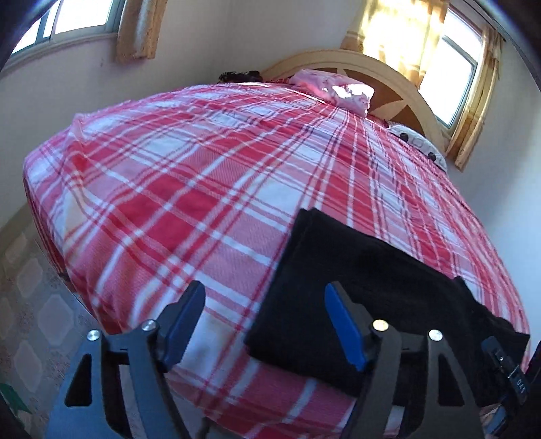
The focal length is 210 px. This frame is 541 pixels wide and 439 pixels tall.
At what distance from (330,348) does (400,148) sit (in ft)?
3.325

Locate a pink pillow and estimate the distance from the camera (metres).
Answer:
(333, 89), 0.998 metres

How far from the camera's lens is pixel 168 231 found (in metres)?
0.153

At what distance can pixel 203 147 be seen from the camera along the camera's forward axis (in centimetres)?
24.3

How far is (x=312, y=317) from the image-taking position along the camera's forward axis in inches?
4.53

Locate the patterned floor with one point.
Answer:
[20,297]

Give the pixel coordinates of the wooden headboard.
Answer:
[355,60]

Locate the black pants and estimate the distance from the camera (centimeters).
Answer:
(365, 283), 14.5 centimeters

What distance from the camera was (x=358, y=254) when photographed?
0.153 metres

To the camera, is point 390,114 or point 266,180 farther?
point 390,114

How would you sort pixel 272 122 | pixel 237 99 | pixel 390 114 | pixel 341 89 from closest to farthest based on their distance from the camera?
pixel 272 122, pixel 237 99, pixel 341 89, pixel 390 114

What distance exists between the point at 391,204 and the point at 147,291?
349 mm

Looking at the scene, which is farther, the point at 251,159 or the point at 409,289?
the point at 251,159

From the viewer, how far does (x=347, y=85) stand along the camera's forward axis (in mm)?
994

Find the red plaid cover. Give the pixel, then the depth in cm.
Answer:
(202, 176), 20.4 cm

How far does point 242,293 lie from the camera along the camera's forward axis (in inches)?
5.36

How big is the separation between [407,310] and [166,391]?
18.4 centimetres

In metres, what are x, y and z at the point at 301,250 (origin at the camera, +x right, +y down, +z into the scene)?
(0.026, 0.013, 0.144)

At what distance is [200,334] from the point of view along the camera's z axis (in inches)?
4.39

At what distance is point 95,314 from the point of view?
11.1 centimetres

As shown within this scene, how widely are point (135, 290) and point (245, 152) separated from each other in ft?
0.695

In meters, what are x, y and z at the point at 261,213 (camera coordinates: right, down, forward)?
(-0.002, -0.015, 0.188)

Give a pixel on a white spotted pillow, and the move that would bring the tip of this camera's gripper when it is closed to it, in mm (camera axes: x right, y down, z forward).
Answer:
(416, 142), offset (1067, -659, 939)
